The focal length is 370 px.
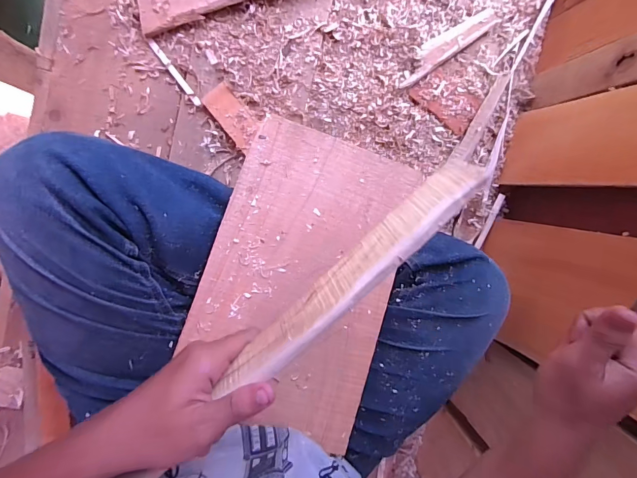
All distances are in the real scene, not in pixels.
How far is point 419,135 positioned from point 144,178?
0.41m

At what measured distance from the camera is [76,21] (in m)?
0.50

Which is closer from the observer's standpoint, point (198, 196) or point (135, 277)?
point (135, 277)

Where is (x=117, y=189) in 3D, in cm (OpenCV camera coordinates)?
(-18.0, -4.4, 32.9)

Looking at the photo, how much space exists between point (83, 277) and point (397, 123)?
466mm

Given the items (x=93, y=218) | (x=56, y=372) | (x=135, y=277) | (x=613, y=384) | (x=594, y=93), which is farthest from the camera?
(x=594, y=93)

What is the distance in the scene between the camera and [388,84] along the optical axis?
0.57 meters

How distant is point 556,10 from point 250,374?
68.4cm

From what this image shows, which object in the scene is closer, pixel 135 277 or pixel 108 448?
pixel 108 448

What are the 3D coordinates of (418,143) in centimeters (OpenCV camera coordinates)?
(15.8, -15.1, 58.5)

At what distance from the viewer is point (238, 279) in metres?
0.38

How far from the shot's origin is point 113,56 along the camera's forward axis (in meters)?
0.52

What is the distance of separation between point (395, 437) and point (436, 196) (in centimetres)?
36.5

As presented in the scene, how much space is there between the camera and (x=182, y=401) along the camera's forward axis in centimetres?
24.0

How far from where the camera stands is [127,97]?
52.5 centimetres

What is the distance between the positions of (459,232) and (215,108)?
1.393 feet

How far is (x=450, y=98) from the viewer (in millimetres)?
573

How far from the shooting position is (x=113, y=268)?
334 mm

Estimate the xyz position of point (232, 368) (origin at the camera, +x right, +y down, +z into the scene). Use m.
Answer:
(-0.062, 0.093, 0.263)

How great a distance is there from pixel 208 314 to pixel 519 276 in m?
0.42

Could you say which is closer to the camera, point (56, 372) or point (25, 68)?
point (56, 372)

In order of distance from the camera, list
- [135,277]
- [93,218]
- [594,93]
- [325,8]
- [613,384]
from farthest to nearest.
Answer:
[325,8] > [594,93] > [135,277] > [93,218] > [613,384]

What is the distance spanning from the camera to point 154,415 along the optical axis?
23.7cm
